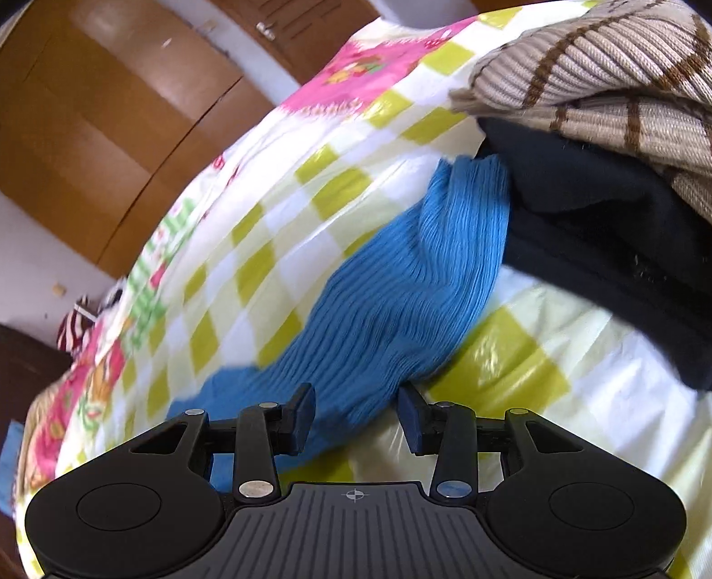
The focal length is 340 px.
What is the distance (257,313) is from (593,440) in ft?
0.89

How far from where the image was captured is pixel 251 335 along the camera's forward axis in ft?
0.95

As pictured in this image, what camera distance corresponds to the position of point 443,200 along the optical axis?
18.5cm

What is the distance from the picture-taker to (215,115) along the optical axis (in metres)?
1.77

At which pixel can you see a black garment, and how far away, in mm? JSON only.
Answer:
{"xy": [604, 232], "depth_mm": 107}

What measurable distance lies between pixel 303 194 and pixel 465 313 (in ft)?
0.84

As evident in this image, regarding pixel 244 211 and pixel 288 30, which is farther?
pixel 288 30

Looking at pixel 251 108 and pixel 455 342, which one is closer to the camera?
pixel 455 342

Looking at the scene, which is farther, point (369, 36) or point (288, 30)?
point (288, 30)

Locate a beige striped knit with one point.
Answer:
[604, 73]

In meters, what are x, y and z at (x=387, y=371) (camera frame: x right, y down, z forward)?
(0.016, 0.040, 0.163)

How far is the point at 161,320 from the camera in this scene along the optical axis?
459 mm

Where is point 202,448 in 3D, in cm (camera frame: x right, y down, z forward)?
(-3.8, 3.9, 7.1)

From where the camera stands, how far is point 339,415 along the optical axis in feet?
0.54

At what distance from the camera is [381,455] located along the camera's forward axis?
0.15 meters

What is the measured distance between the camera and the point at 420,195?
9.40 inches

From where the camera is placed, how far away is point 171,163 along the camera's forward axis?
1813mm

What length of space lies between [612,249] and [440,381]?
0.325 ft

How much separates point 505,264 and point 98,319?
154.6 cm
